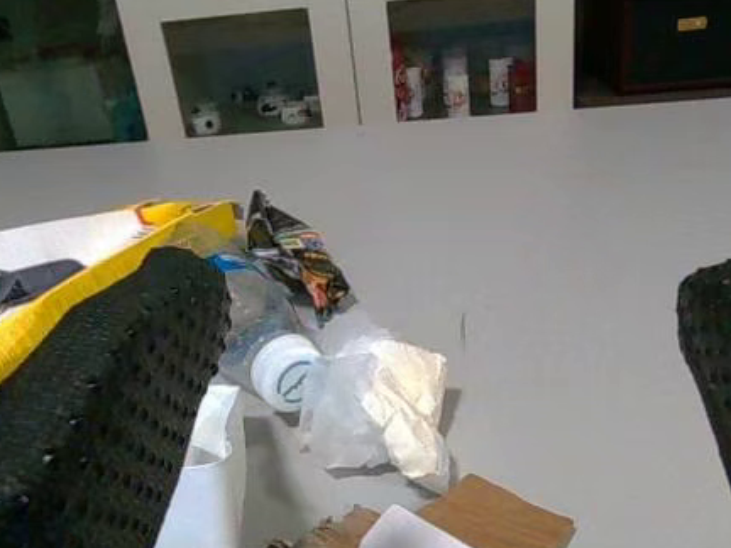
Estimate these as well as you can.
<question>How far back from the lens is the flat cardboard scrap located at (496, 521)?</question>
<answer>It's 22.6 centimeters away.</answer>
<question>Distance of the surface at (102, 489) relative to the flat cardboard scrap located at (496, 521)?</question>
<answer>Somewhere around 17.9 centimeters.</answer>
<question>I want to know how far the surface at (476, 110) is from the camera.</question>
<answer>Depth: 117.6 centimeters.</answer>
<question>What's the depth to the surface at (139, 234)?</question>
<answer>45.8 centimeters from the camera.</answer>
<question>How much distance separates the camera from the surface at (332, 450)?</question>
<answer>I'd estimate 25.5 centimeters.</answer>
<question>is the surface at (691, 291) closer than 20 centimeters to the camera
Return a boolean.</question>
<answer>true</answer>
